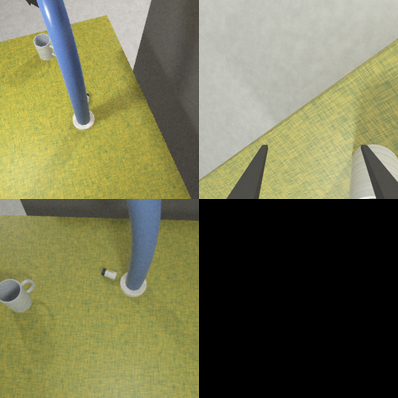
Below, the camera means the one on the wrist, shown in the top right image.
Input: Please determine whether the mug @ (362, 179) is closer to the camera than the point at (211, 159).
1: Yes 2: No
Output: 1
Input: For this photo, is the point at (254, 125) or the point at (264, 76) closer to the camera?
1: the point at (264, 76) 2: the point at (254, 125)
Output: 1
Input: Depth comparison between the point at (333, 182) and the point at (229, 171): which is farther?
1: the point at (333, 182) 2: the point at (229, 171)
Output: 2
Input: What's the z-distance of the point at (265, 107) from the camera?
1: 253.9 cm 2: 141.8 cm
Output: 2
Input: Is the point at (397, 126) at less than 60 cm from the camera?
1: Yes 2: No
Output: 1
